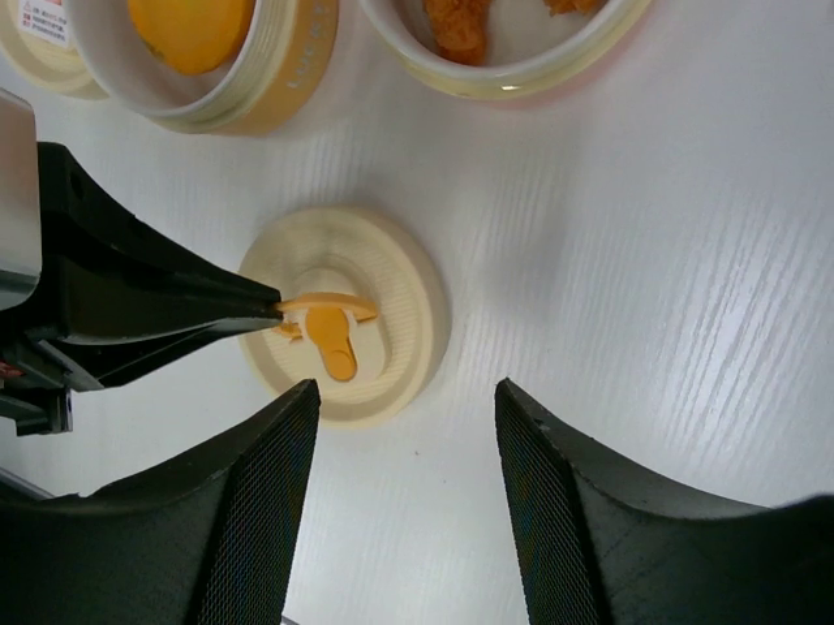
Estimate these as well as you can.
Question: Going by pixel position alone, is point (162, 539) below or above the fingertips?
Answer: below

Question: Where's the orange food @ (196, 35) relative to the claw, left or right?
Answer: left

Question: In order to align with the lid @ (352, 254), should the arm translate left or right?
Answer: left

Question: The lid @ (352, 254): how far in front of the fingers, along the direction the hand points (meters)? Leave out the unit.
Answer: 0.101

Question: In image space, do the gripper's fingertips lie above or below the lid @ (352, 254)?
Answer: below

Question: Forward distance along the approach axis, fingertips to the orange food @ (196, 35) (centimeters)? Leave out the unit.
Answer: 16.1

